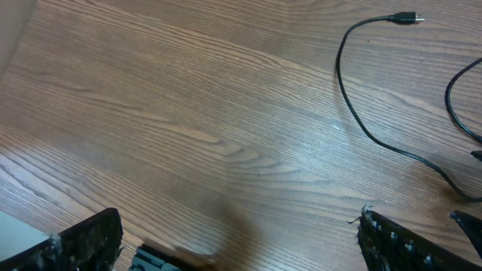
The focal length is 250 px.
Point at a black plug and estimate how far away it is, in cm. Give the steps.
Location: (405, 18)
Edge pixels: (388, 18), (422, 18)
Span in pixels = 422 − 388 = 34 px
Physical span ≈ 5.1 cm
Distance = focal length × physical span / span in pixels = 250 × 5.1 / 34 = 37.5 cm
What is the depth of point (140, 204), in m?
0.408
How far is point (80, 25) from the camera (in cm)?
47.0
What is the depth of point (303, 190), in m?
0.374
